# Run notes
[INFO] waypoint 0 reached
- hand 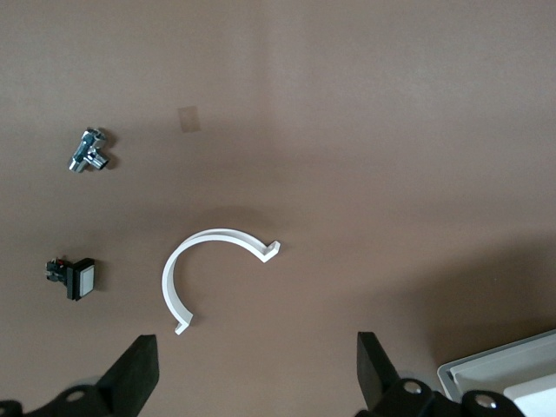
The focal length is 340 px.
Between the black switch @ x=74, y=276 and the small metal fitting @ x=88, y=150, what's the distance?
roughly 171 millimetres

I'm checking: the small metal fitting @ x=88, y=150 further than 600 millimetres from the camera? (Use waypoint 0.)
No

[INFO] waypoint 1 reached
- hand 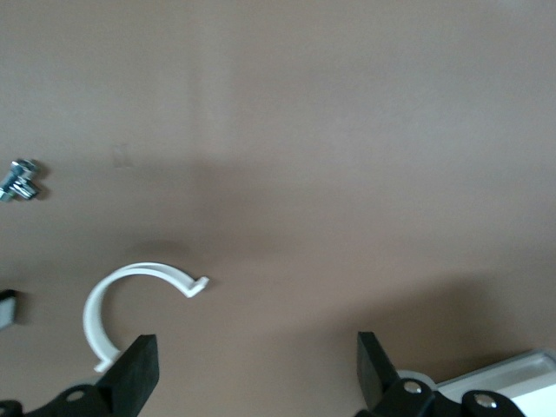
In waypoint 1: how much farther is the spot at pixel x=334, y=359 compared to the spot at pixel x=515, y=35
Around 86 millimetres deeper.

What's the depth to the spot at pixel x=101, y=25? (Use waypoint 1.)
The depth is 391 millimetres.

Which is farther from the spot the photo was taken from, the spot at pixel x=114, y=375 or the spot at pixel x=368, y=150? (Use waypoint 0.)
The spot at pixel x=368, y=150, it's more distant.

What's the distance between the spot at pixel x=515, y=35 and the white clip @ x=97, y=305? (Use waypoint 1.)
About 634 millimetres, straight-line.

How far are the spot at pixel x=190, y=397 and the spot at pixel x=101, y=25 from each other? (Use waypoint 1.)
Looks like 511 millimetres.

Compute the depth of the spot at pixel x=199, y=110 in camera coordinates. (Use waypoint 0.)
Its depth is about 402 millimetres.

